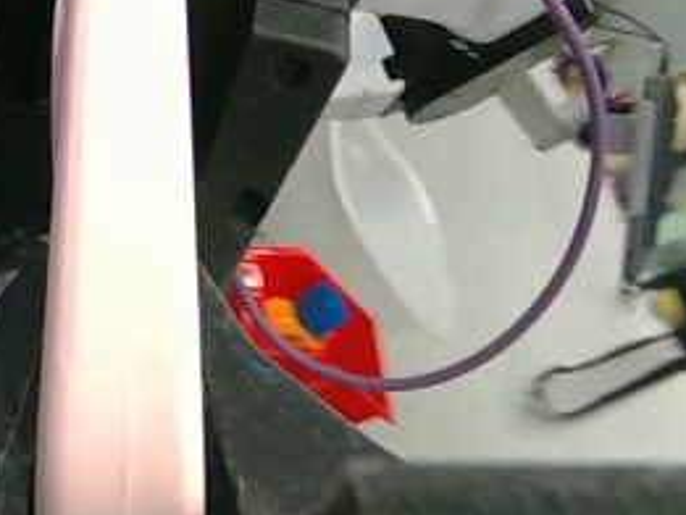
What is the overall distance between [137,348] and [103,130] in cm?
2.2

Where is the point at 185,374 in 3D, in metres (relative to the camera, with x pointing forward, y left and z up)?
(0.080, 0.012, -0.009)

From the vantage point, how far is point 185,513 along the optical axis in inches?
2.99

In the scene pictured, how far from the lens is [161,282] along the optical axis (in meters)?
0.083

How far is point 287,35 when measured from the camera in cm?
20.7

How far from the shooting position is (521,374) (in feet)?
7.931

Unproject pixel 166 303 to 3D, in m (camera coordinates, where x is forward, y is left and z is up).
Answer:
(0.082, 0.014, -0.004)

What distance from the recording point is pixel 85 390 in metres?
0.077

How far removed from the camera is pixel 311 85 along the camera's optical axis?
214 mm

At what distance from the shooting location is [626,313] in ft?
8.487

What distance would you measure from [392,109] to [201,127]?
370 mm

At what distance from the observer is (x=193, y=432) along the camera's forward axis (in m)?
0.079

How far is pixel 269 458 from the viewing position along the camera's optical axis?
7.9 centimetres

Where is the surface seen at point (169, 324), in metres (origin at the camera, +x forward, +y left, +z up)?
(0.081, 0.014, -0.005)
